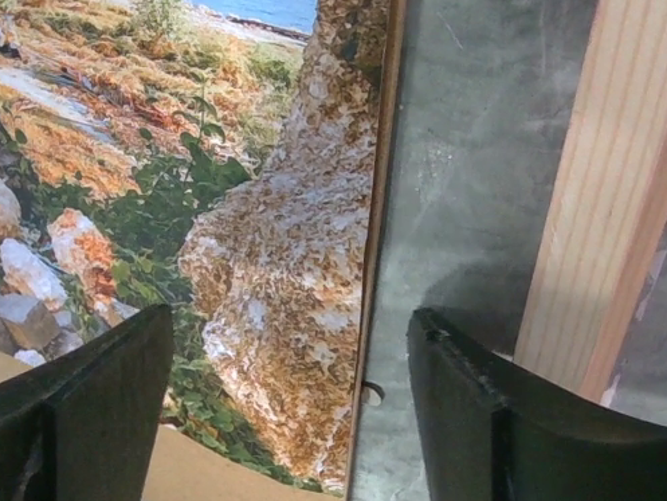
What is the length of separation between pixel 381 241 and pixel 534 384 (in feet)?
0.199

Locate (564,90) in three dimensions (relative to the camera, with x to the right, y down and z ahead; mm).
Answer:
(44, -30, 111)

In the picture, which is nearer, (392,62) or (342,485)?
(392,62)

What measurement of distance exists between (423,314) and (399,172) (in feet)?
0.108

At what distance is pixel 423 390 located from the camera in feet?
0.419

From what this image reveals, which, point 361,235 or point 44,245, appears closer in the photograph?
point 361,235

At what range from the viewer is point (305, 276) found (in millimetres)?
155

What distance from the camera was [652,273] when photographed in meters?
0.122

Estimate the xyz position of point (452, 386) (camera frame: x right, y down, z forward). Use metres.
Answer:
(0.021, 0.023, 0.102)

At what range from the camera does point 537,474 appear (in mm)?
65

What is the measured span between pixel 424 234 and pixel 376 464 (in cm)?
8.9

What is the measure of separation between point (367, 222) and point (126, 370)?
2.43 inches

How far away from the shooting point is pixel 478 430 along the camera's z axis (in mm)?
88

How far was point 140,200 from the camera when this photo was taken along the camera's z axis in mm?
167

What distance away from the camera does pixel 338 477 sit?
19.3 cm

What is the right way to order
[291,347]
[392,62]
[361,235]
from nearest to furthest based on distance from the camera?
[392,62] → [361,235] → [291,347]

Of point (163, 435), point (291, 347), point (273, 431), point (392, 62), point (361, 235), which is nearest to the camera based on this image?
point (392, 62)

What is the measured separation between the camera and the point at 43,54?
15.5 centimetres

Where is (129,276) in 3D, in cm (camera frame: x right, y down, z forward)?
(-6.6, 0.8, 18.7)

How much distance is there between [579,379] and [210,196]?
99mm

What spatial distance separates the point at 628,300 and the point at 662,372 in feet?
0.089

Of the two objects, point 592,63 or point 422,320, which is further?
point 422,320

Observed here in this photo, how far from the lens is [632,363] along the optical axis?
13.5 centimetres
